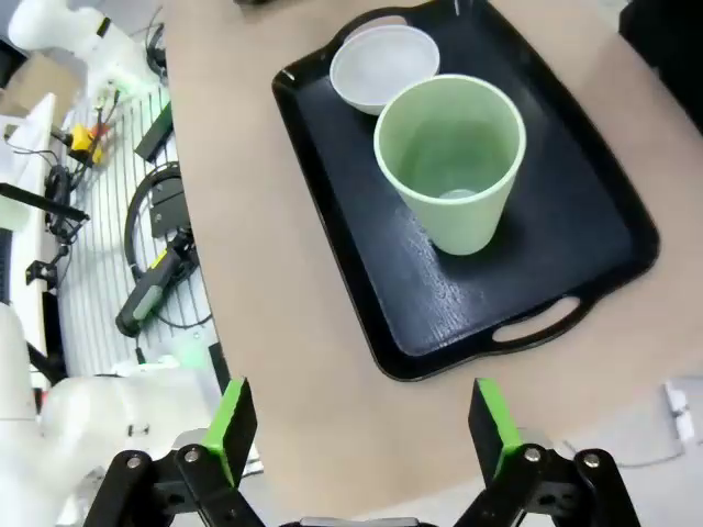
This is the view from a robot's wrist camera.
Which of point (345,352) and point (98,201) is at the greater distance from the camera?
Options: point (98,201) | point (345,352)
point (98,201)
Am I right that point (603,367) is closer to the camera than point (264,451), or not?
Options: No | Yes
Yes
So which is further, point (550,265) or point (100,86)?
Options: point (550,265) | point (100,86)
point (100,86)
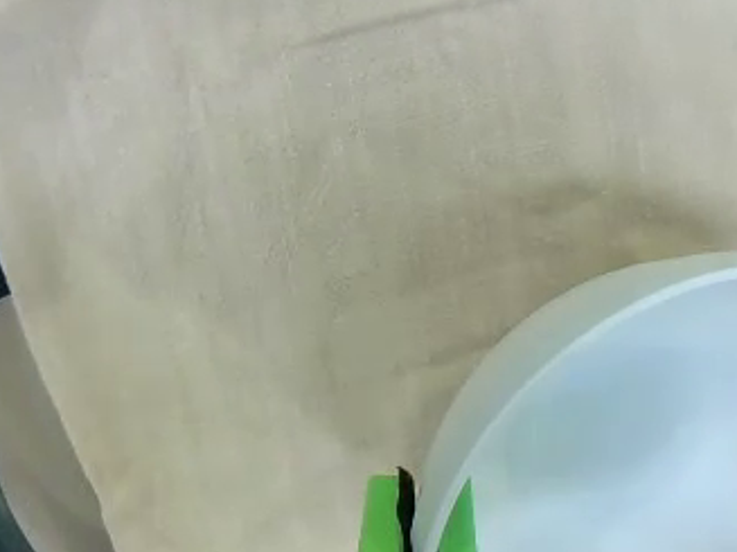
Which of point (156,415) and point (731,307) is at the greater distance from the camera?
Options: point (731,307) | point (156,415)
point (156,415)
